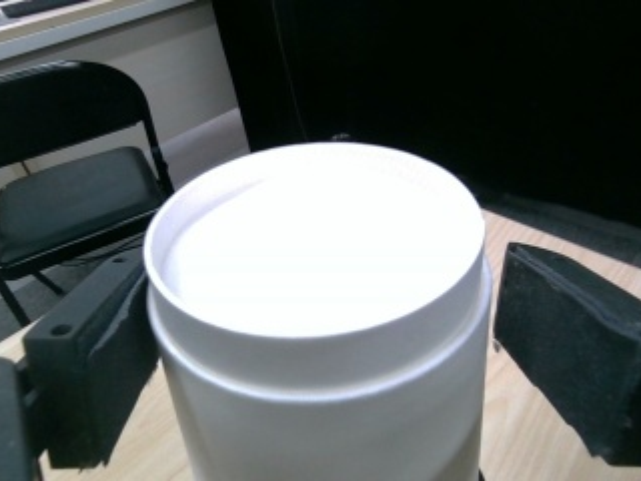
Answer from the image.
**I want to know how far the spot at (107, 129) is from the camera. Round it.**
about 33 in

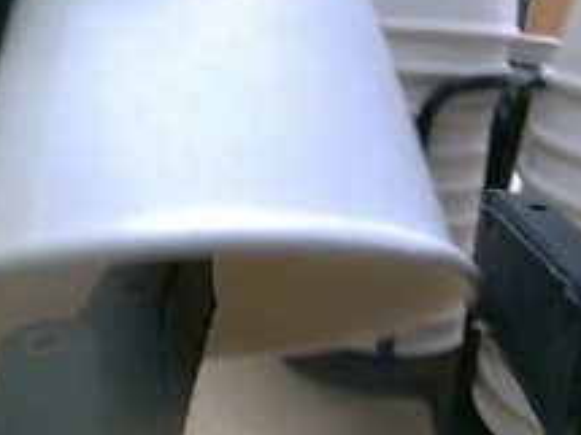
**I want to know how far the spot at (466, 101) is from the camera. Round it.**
about 8 in

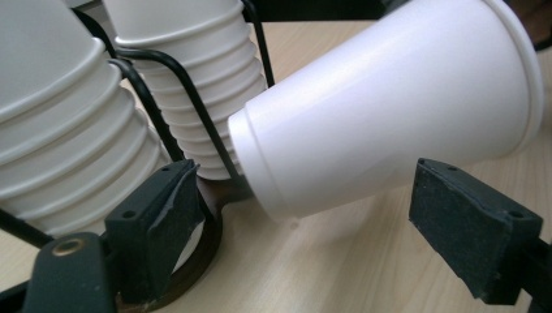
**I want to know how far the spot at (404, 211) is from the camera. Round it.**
about 8 in

